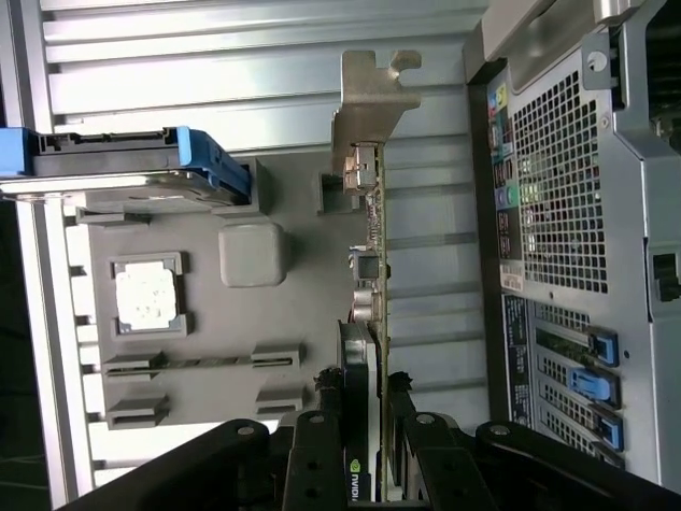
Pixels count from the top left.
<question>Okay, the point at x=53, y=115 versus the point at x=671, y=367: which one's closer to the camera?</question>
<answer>The point at x=671, y=367</answer>
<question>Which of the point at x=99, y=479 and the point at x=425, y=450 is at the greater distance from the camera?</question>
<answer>The point at x=99, y=479</answer>
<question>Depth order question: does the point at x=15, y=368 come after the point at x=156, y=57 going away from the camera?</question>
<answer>Yep</answer>
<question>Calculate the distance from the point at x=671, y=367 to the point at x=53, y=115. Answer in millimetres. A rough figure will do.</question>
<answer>431 mm</answer>
